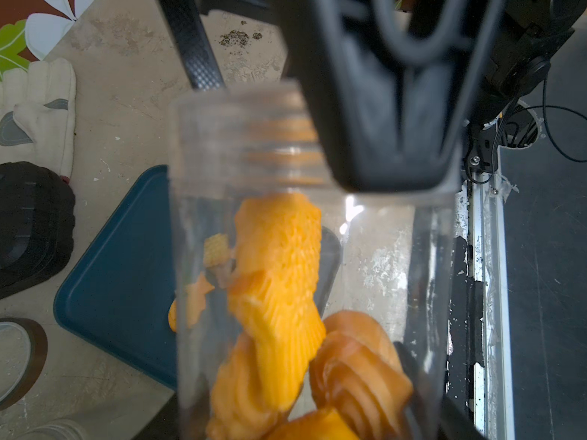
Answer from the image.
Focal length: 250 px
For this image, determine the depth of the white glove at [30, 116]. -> 41.9cm
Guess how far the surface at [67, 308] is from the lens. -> 32.3cm
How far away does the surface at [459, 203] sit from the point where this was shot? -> 34.4cm
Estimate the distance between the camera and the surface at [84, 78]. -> 47.2cm
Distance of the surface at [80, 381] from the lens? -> 29.8cm
